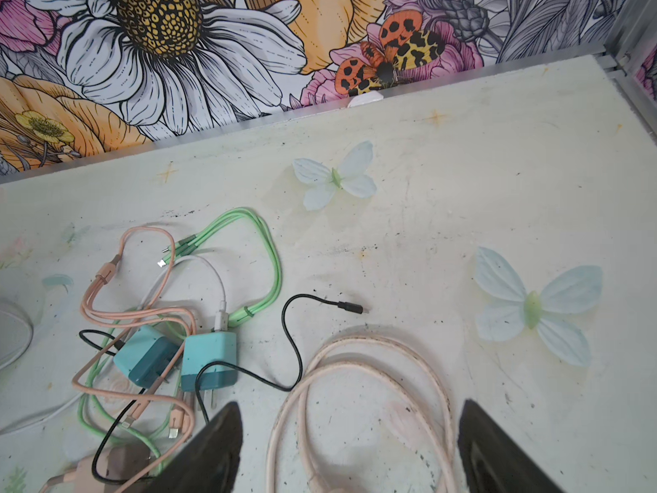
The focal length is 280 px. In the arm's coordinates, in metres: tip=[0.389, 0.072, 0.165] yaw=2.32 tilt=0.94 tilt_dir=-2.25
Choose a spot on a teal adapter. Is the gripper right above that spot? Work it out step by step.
Teal adapter: pixel (143, 358)
Going straight down, the gripper lands at: (384, 409)
Error right in the image: about -0.214 m
Error up in the image: about 0.041 m
Image right, in the arm's axes = (cos(yaw), sin(yaw)) = (cos(2.32), sin(2.32)) = (-0.681, 0.732)
Image up, in the arm's axes = (-sin(yaw), cos(yaw)) = (-0.732, -0.681)
Move = error right * image right + error up * image up = -0.214 * (-0.681, 0.732) + 0.041 * (-0.732, -0.681) = (0.116, -0.185) m
New position = tip + move = (0.389, 0.072) + (0.116, -0.185) = (0.505, -0.113) m
Distance to move = sqrt(0.116^2 + (-0.185)^2) = 0.218 m
Lined up (within 0.02 m)? 0.218 >= 0.02, so no
